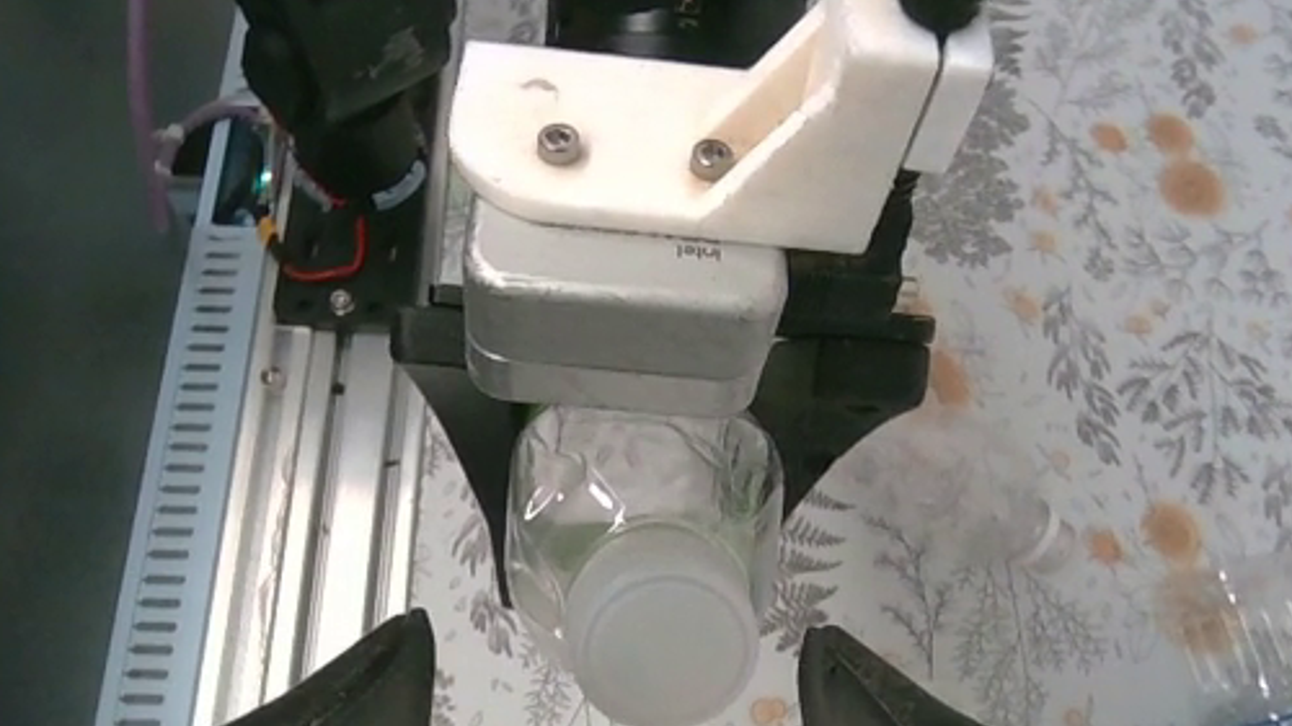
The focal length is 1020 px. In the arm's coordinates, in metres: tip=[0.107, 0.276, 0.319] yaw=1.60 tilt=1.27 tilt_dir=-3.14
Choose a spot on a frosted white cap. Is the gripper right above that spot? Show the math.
Frosted white cap: at (660, 616)
Where the gripper would land: (606, 678)
Gap right in the image ≈ 0.007 m
Gap up in the image ≈ 0.009 m
Image right, in the arm's axes = (cos(yaw), sin(yaw)) = (cos(1.60), sin(1.60)) = (-0.029, 1.000)
Image up, in the arm's axes = (-sin(yaw), cos(yaw)) = (-1.000, -0.029)
Move = gap right × image right + gap up × image up = 0.007 × (-0.029, 1.000) + 0.009 × (-1.000, -0.029) = (-0.009, 0.007) m
Target = tip + move = (0.107, 0.276) + (-0.009, 0.007) = (0.098, 0.283) m
Length of the move = √((-0.009)² + 0.007²) = 0.011 m
Lined up (within 0.02 m)? 0.011 < 0.02, so yes
